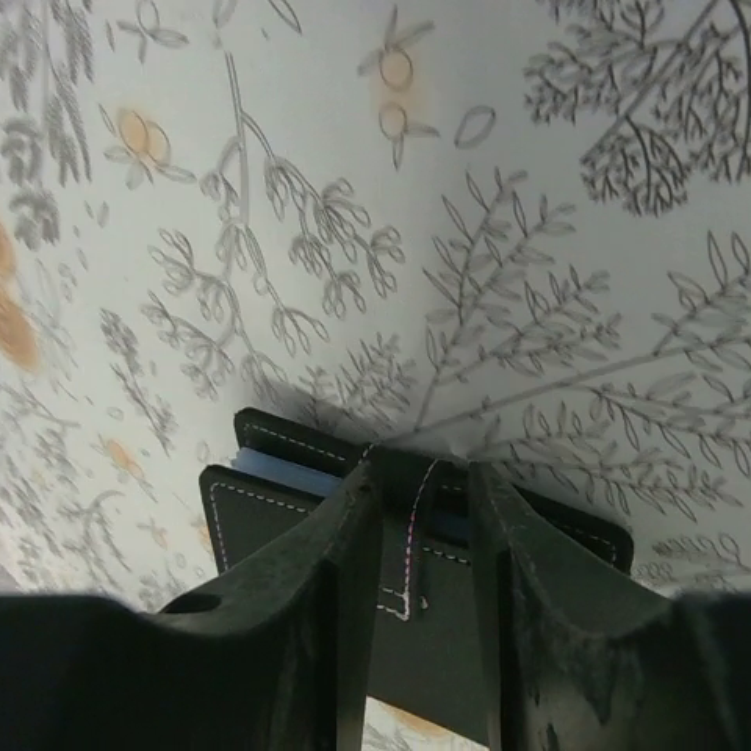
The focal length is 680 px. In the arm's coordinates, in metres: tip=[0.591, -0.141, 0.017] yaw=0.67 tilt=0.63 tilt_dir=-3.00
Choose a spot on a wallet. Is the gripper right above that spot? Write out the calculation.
Wallet: pixel (424, 681)
Where the gripper would land: (448, 443)
Error right in the picture ≈ 0.003 m
Error up in the picture ≈ -0.071 m
Picture right, in the arm's axes = (cos(yaw), sin(yaw)) = (cos(0.67), sin(0.67)) = (0.784, 0.621)
Picture up, in the arm's axes = (-sin(yaw), cos(yaw)) = (-0.621, 0.784)
Move = error right × picture right + error up × picture up = 0.003 × (0.784, 0.621) + (-0.071) × (-0.621, 0.784) = (0.046, -0.054) m
Target = tip + move = (0.591, -0.141) + (0.046, -0.054) = (0.637, -0.195) m
Distance to move = √(0.046² + (-0.054)²) = 0.071 m
Lined up (within 0.02 m)? 0.071 ≥ 0.02, so no
